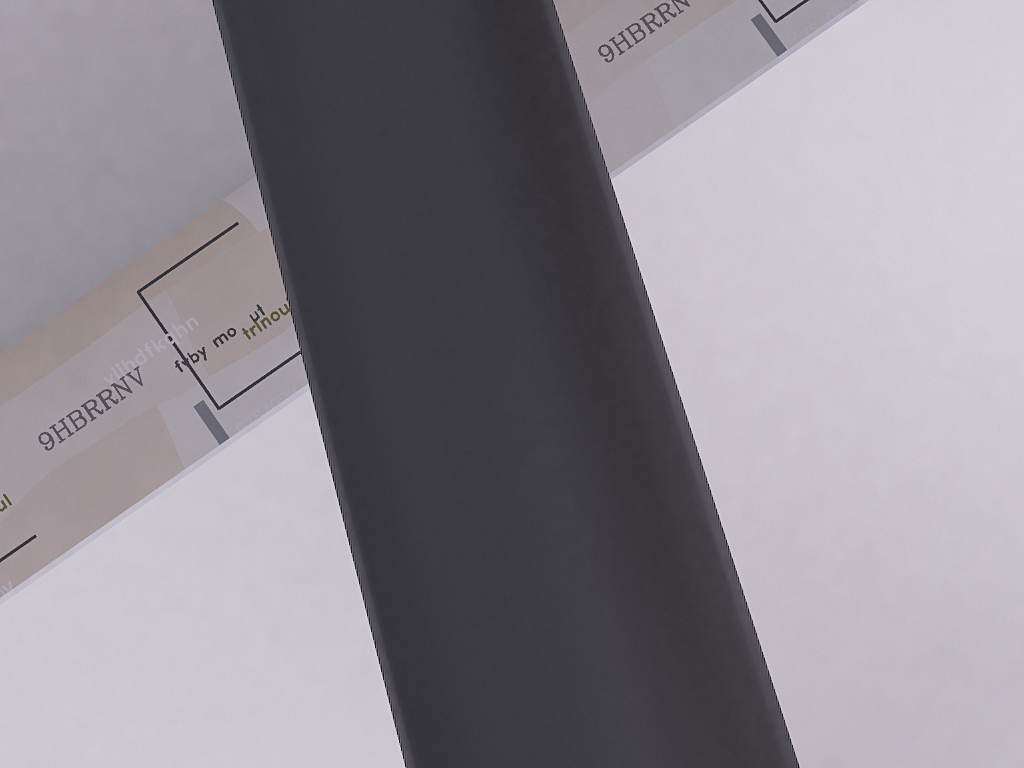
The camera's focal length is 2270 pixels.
Range to the point at (x=272, y=479)?

about 648 millimetres

How much distance separates the camera from the point at (x=725, y=640)?

about 429 millimetres

Compute the norm of the vector from the point at (x=747, y=503) to the point at (x=725, y=640).

about 219 millimetres

What is the depth value of the point at (x=87, y=327)?

about 1393 millimetres

In three-dimensional space, how far apart are the point at (x=211, y=39) and the point at (x=223, y=72)?

about 61 millimetres

Is the point at (x=211, y=39) nearer to the camera than the point at (x=747, y=503), or the other way round?

the point at (x=747, y=503)

Where along the depth axis is the point at (x=223, y=72), counting from the camera?

about 1166 millimetres

For this image, determine the depth of the point at (x=222, y=30).

about 509 millimetres

